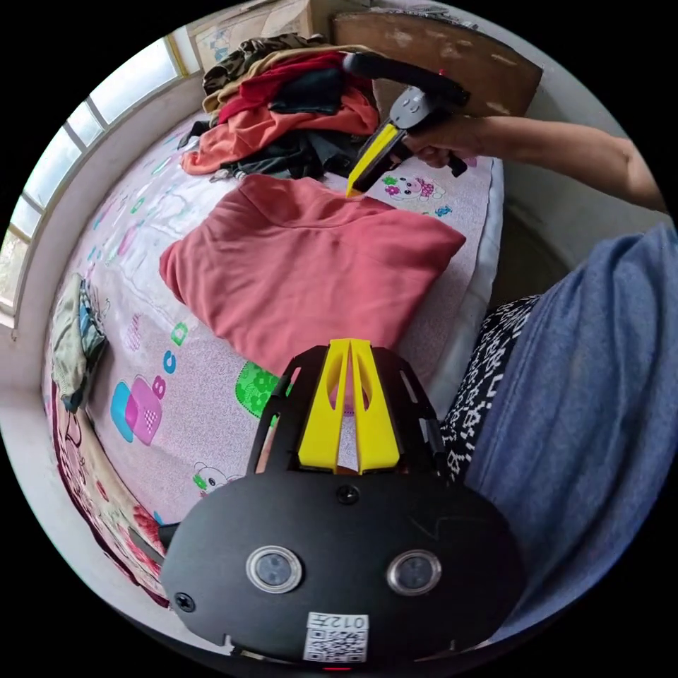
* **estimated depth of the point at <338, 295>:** 247 mm.
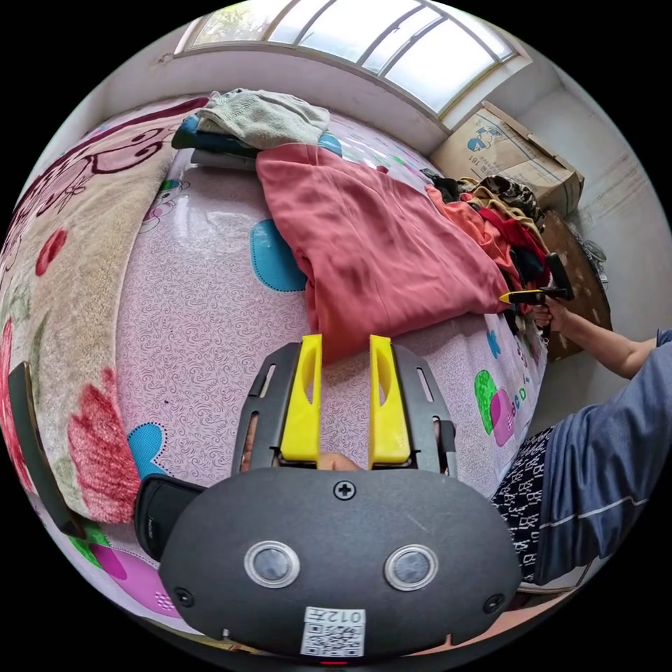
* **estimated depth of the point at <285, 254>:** 244 mm.
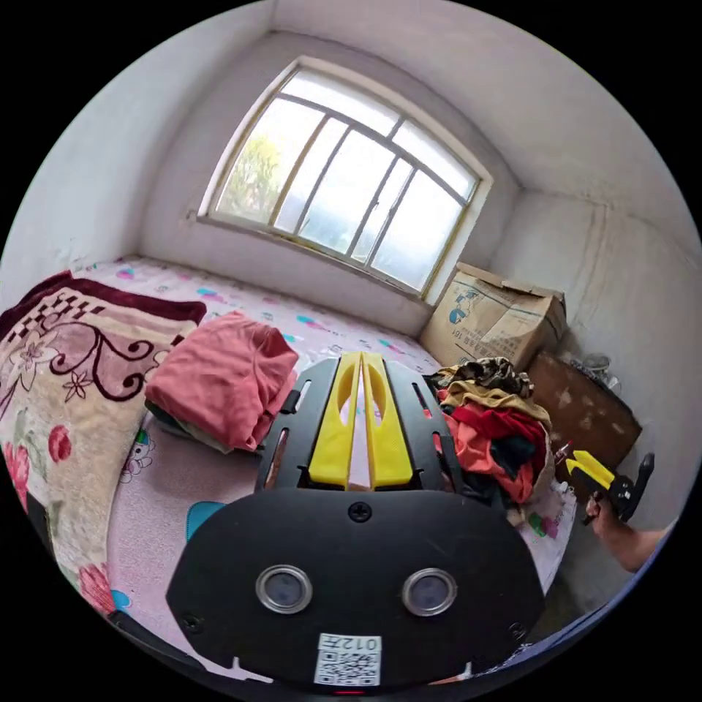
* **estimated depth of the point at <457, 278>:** 2066 mm.
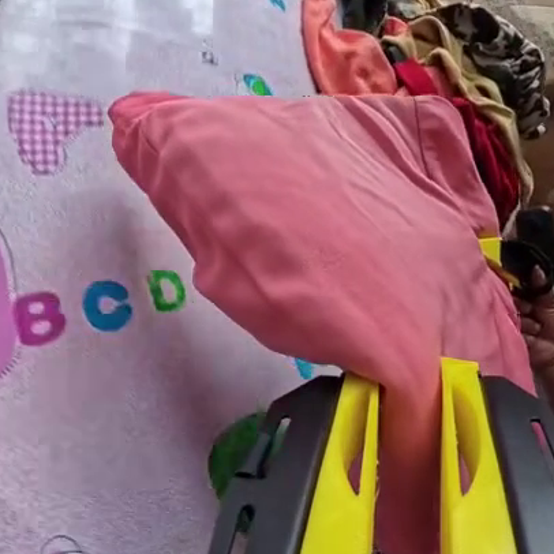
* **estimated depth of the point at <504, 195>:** 791 mm.
